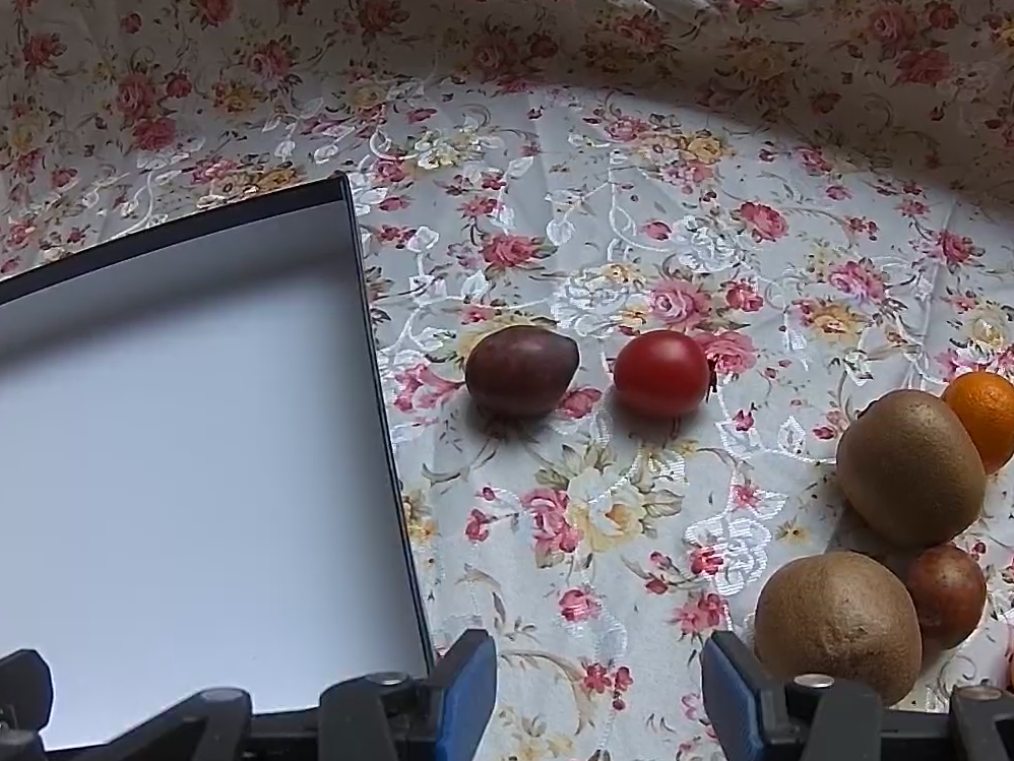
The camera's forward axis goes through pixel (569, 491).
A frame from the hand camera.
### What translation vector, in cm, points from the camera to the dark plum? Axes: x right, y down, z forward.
[-2.9, -3.2, 27.2]

